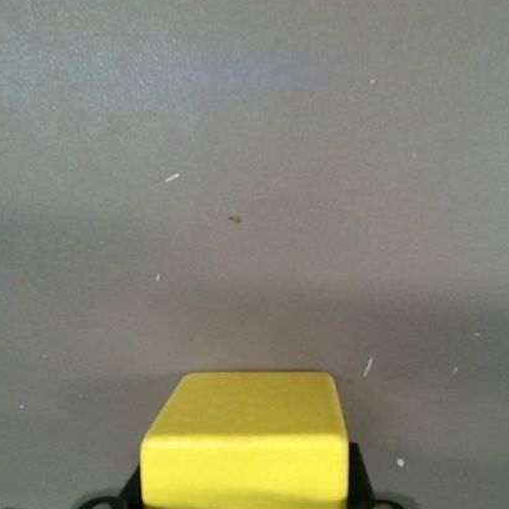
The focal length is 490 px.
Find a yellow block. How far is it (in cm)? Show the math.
Location: (244, 453)
Endpoints: (141, 482), (347, 482)
Size in the image = 347 - 141 = 206 px
True size: about 4.9 cm
Distance from the camera = focal length * true size / size in the image = 490 * 4.9 / 206 = 11.7 cm
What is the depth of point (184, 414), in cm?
12.7
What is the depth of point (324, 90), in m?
0.144
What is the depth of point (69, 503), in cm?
17.0
